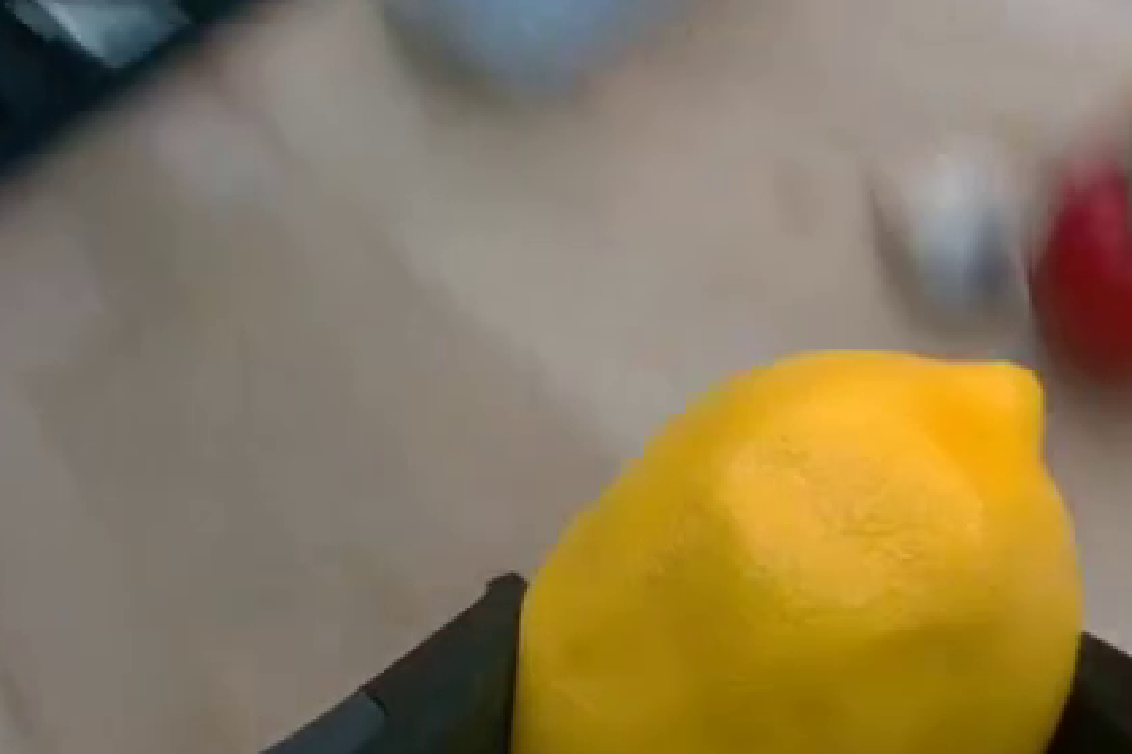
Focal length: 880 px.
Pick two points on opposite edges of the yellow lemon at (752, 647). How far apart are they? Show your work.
Physical size ~ 5.1 cm
Edges: (522, 647), (1076, 647)
Apparent size = 1076 - 522 = 554 px
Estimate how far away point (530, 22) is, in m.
0.34
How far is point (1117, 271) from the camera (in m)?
0.22
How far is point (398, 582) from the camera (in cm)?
27.6
